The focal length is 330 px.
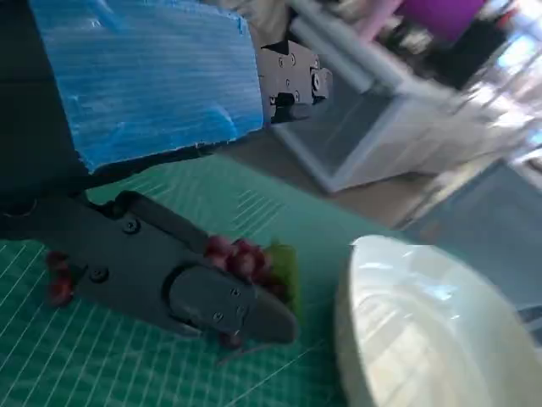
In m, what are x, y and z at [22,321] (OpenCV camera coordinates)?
(-0.144, 0.067, 0.191)

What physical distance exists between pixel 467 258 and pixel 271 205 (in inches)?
31.27

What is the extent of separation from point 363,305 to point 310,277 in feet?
0.204

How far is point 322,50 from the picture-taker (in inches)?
57.31

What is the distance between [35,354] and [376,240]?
11.27 inches

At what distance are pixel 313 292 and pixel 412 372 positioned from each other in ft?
0.380

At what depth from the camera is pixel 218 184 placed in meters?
0.369

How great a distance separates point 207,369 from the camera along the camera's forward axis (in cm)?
22.3

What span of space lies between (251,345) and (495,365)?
0.270 m

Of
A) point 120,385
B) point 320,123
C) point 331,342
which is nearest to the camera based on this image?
point 120,385

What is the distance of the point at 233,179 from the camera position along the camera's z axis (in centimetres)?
38.9

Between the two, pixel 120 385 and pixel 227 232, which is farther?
pixel 227 232

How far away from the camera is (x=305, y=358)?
26.6 centimetres

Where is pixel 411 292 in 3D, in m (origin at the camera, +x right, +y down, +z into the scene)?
(0.163, 0.100, 0.381)

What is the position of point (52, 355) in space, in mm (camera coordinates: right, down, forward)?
(-123, 85, 186)

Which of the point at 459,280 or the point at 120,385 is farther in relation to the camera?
the point at 459,280

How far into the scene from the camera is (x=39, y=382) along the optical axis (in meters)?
0.175

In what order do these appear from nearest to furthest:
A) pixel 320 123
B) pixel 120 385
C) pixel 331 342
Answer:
1. pixel 120 385
2. pixel 331 342
3. pixel 320 123

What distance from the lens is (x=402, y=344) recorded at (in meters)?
0.328

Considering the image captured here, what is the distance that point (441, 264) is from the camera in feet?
1.255

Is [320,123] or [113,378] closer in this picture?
[113,378]

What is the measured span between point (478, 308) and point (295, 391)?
0.826 feet

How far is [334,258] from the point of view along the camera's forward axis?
379 millimetres
